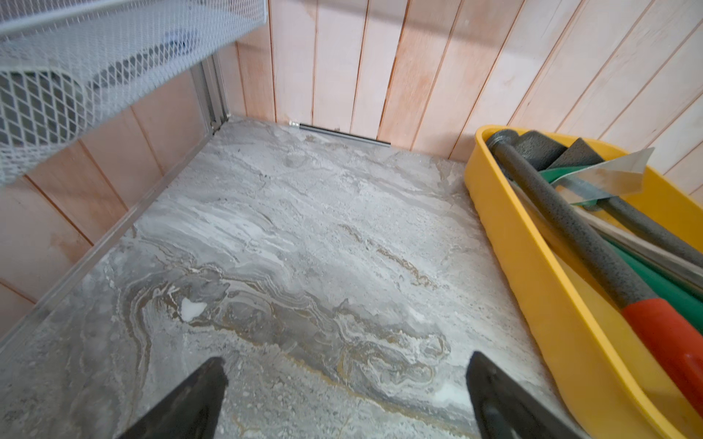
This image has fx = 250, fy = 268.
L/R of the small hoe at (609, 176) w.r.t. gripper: Right
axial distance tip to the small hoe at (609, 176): 25.1cm
